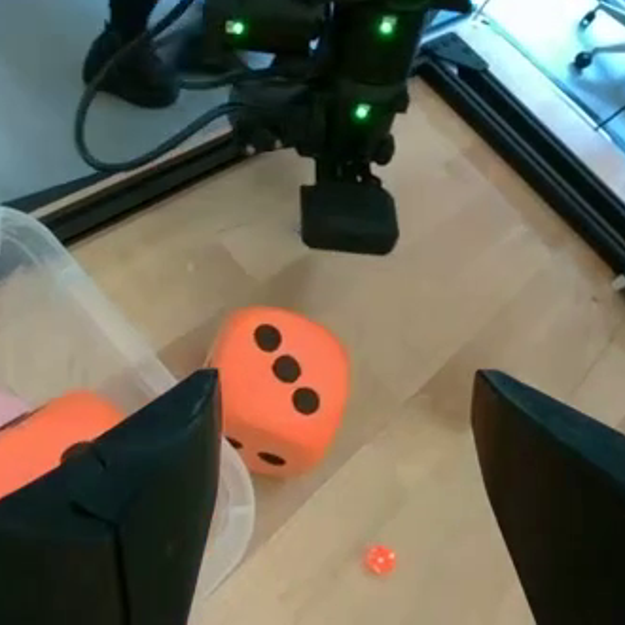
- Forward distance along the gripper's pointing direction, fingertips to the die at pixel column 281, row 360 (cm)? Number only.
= 22.5
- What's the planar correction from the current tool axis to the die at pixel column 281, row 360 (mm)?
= 12 left, 105 down
